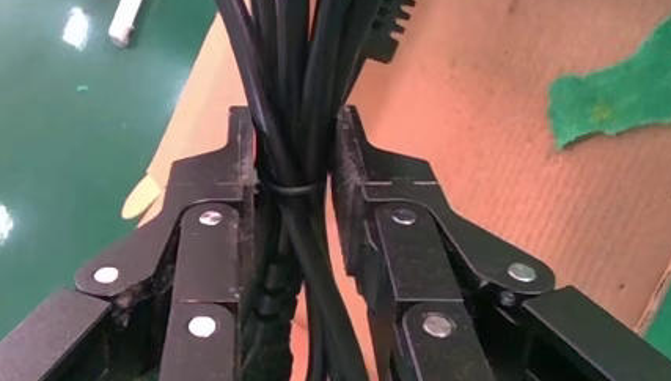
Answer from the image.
Query: i need the depth for pixel (451, 38)
(in cm) Reply in plain English.
Result: The camera is 33.7 cm from pixel (451, 38).
Query: What's the z-distance of pixel (274, 159) from the camera? (in cm) Reply in plain English.
Result: Its depth is about 14.4 cm.
Query: Which one is closer up, pixel (566, 303) or pixel (560, 167)? Reply in plain English.
Result: Pixel (566, 303) is nearer the lens.
